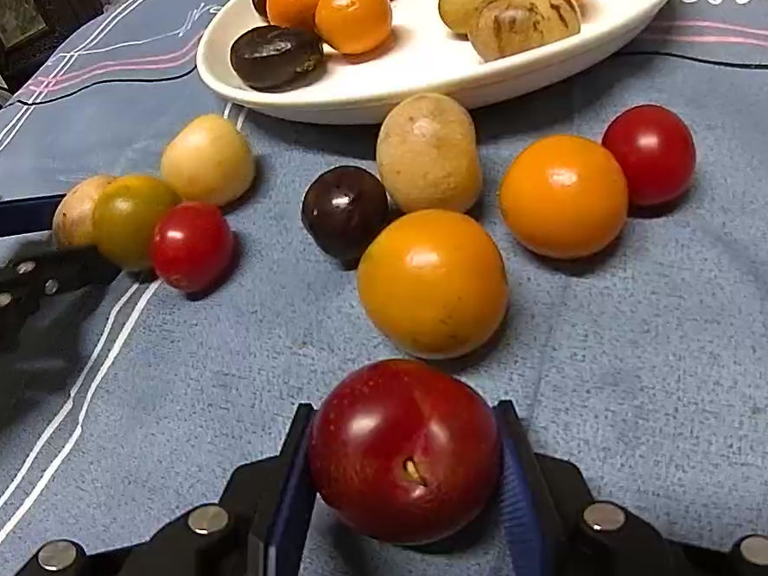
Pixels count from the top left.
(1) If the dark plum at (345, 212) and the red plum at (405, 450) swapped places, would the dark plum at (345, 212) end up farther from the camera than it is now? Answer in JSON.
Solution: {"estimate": "no"}
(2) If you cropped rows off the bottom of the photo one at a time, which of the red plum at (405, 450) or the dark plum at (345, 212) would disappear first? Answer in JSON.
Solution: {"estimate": "the red plum"}
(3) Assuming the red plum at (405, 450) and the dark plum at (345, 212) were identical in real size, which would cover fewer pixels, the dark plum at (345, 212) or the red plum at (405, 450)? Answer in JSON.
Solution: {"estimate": "the dark plum"}
